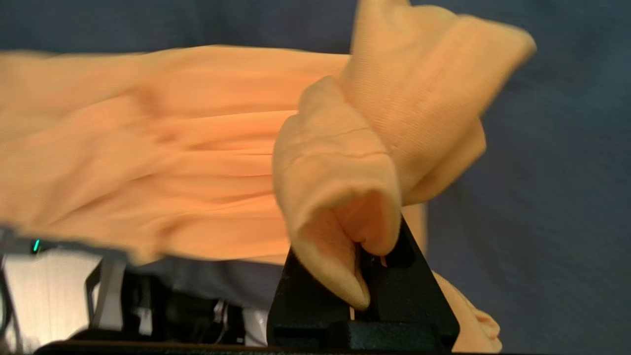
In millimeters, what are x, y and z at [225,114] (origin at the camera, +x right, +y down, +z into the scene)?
(-68, -48, 240)

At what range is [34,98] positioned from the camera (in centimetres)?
26.7

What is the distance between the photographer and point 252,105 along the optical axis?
0.771 feet

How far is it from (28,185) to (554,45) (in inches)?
16.79

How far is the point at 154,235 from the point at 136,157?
6.7 centimetres

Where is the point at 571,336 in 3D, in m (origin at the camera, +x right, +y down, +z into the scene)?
(0.196, 0.121, 0.241)

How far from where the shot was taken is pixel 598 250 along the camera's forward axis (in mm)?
226

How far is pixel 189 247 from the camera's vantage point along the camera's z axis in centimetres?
26.4

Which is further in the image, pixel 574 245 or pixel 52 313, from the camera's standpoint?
pixel 52 313

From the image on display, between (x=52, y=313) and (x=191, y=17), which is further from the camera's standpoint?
(x=52, y=313)

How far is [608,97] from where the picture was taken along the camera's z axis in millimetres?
213

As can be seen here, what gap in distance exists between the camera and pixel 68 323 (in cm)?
126.9

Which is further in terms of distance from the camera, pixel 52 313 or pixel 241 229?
pixel 52 313

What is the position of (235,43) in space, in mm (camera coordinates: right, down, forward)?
(-69, -114, 269)

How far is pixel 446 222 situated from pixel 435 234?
0.043 ft

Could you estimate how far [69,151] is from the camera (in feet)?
0.86

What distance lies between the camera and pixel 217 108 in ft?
0.79

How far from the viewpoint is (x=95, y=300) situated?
793 mm

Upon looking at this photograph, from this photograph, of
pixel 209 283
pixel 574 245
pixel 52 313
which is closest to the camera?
pixel 574 245

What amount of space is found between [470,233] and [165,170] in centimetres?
24.4

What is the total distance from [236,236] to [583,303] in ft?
0.88

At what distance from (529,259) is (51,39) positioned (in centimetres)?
47.2

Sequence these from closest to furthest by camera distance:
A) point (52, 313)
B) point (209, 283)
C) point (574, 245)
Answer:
1. point (574, 245)
2. point (209, 283)
3. point (52, 313)
